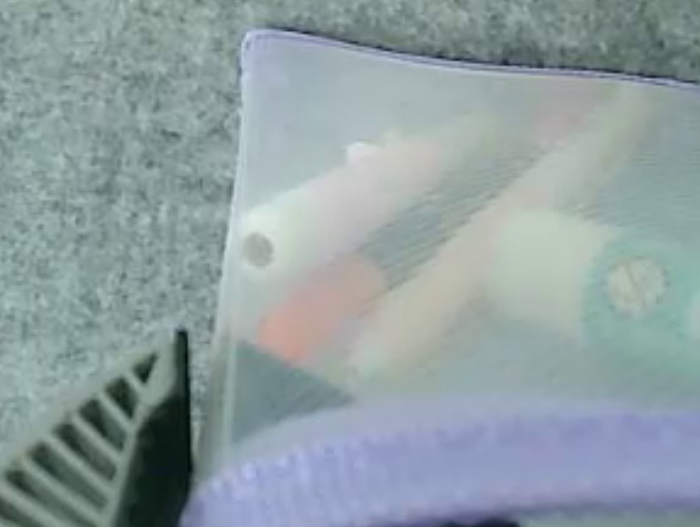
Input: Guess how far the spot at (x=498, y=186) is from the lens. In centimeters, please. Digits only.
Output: 26.8
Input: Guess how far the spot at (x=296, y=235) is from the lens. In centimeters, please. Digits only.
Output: 26.5
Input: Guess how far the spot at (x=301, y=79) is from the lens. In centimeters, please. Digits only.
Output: 28.3
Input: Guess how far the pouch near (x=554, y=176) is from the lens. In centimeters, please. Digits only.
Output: 26.9
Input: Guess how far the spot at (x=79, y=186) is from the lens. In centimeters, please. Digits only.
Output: 27.8
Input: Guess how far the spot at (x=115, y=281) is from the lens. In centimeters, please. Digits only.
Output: 27.7
